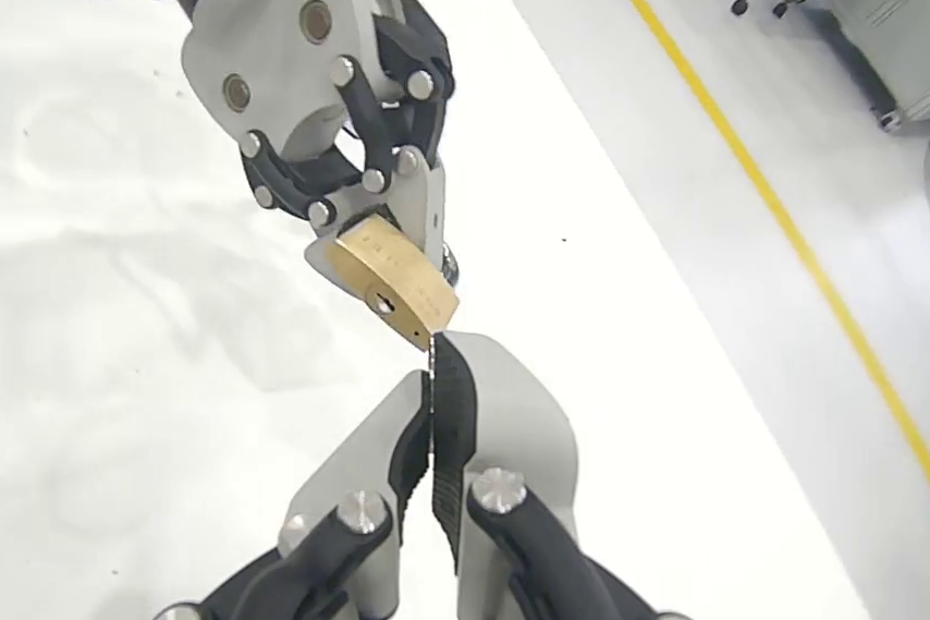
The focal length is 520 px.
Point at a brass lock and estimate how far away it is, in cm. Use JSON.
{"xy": [399, 279], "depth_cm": 17.7}
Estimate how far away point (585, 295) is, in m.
0.411
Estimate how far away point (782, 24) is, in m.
2.320
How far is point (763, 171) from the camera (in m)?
1.873
